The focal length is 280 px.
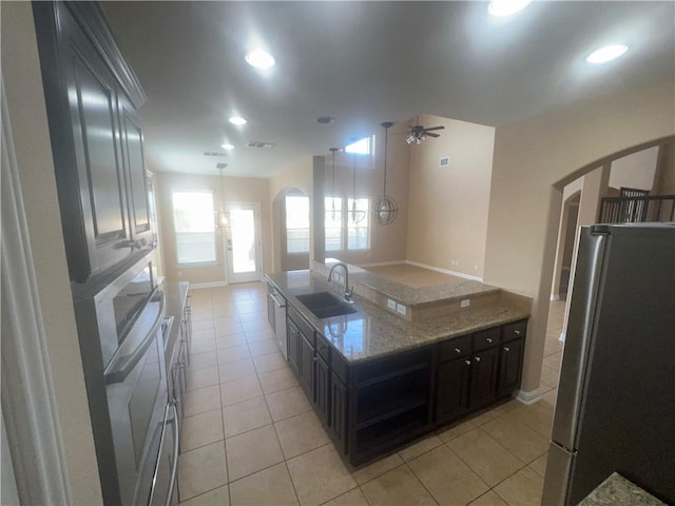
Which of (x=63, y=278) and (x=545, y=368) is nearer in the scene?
(x=63, y=278)

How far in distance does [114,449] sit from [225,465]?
158cm

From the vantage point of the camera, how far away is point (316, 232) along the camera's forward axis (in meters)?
4.30

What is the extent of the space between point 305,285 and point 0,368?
2.98 m

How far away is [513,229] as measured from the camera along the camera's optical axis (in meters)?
2.67

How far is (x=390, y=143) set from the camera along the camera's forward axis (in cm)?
860

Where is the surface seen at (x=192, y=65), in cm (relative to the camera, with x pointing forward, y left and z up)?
(164, 86, 111)

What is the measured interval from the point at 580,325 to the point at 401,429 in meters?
1.58

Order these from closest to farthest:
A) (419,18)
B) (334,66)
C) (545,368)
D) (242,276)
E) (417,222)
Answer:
1. (419,18)
2. (334,66)
3. (545,368)
4. (242,276)
5. (417,222)

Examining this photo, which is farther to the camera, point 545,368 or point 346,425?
point 545,368

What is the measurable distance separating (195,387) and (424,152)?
8219 millimetres

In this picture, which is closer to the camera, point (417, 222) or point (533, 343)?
point (533, 343)

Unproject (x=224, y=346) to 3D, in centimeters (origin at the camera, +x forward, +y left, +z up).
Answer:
(378, 156, -128)

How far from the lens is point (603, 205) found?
373 centimetres

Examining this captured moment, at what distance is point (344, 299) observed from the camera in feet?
9.53

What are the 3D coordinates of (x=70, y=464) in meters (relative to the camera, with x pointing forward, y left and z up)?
(0.68, 0.66, -0.52)

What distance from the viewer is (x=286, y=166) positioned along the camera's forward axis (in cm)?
508

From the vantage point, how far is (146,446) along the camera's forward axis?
3.59ft

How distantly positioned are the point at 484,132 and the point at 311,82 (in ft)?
20.3

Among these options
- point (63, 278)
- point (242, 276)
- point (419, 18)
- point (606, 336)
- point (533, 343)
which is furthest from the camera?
point (242, 276)

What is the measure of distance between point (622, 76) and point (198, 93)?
9.10 ft

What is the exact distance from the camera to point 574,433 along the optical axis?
1.05 metres

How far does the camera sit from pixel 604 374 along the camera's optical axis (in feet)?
3.11
